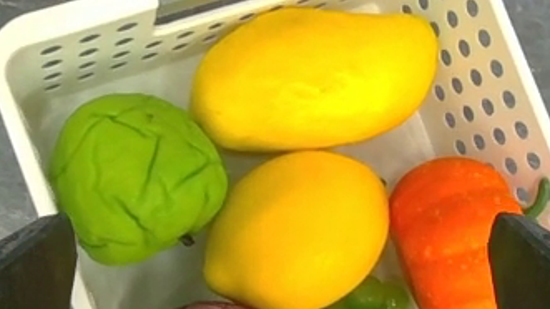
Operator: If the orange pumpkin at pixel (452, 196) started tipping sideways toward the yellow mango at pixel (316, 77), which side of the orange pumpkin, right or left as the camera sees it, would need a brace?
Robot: Left
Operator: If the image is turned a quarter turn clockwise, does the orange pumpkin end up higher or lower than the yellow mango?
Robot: Lower
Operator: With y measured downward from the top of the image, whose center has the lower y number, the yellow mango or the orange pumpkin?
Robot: The yellow mango
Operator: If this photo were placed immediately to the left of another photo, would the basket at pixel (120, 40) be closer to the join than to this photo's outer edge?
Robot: No
